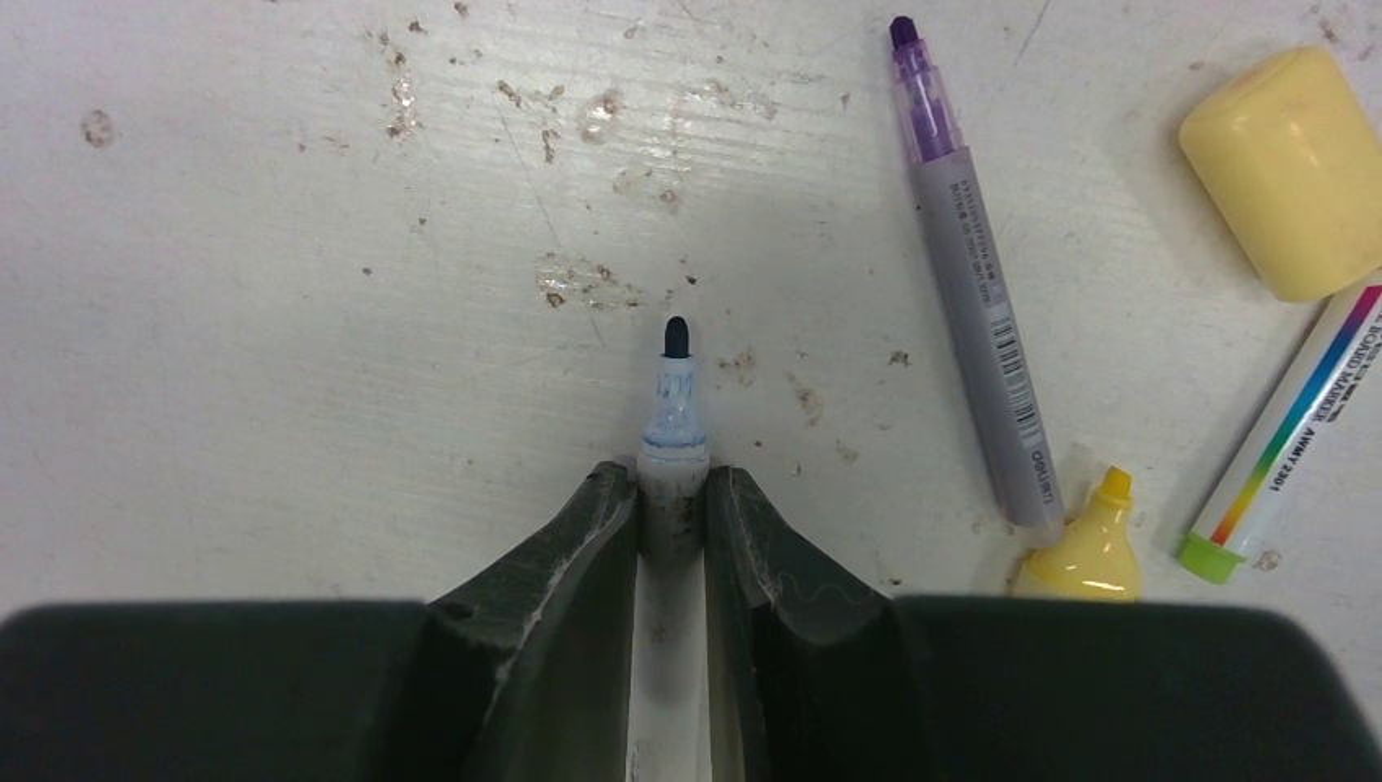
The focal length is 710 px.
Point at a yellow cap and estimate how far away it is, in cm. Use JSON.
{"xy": [1278, 139], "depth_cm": 11.8}
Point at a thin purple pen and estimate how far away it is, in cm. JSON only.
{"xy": [967, 267], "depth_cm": 13.1}
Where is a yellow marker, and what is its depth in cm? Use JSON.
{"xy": [1086, 569], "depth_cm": 14.3}
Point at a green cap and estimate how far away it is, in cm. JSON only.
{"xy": [1206, 557], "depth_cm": 14.5}
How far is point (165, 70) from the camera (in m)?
0.136
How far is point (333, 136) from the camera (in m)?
0.138
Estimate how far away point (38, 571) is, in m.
0.162
